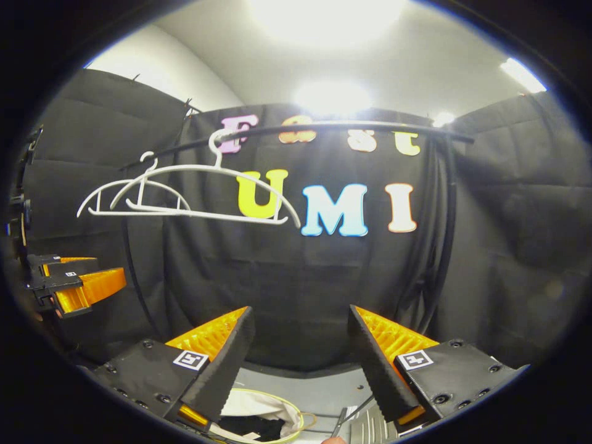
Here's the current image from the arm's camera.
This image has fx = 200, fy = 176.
does point x=226, y=253 sit closer to the lens than point x=461, y=259 does
Return a boolean.
False
Calculate the distance from point x=312, y=262 to point x=226, y=253. Roughly is fine. Spell it out.
Forty-nine centimetres.
Determine whether point x=287, y=301 is positioned farther from the camera than point x=301, y=94. Return a boolean.
False
how about point x=337, y=258, is it farther than 44 centimetres from the camera
Return a boolean.
True
How far is it from point x=337, y=258 over to point x=301, y=94? Roughly is fine. Spell it out.
Two hundred sixty-eight centimetres.
Checking: how far is point x=461, y=259 from point x=287, y=301? Roughly is fine. Spell it out.
Ninety-three centimetres.
Where along the depth axis is point x=378, y=151, counting from the camera? Roughly is fine. Spell it out.
One hundred two centimetres.
